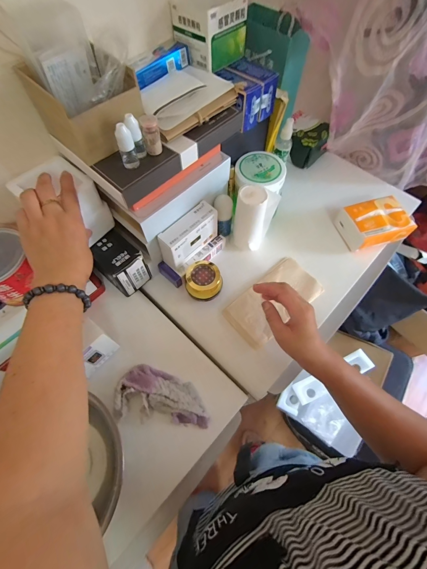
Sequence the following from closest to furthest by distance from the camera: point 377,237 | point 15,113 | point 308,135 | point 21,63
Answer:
point 21,63
point 15,113
point 377,237
point 308,135

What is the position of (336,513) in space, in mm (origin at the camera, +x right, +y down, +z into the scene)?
(110, 206, 239)

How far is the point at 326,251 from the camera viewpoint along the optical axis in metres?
0.566

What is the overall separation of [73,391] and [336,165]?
28.10 inches

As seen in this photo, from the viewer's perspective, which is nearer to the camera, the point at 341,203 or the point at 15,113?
the point at 15,113

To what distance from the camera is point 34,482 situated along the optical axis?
20.6 cm

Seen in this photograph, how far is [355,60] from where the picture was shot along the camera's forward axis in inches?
15.16

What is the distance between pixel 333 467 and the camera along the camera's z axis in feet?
0.990

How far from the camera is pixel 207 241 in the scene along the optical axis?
0.510m

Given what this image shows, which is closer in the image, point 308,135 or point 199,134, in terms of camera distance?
point 199,134

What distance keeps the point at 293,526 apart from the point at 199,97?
1.682 feet

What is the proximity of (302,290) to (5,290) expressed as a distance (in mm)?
468

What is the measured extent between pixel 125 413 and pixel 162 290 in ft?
0.732

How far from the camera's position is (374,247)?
0.542 meters

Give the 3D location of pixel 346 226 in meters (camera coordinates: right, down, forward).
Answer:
(0.270, -0.118, 0.541)

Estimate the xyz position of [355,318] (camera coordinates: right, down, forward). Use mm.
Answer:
(562, 135, 1053)

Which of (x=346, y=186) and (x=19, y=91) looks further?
(x=346, y=186)

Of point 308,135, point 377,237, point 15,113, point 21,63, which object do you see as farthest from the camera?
point 308,135

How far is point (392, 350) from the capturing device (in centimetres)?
108.0

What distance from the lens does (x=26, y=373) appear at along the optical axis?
24.7cm

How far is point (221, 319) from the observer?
0.493 metres

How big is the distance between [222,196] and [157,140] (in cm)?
17.3

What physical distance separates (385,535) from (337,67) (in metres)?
0.546
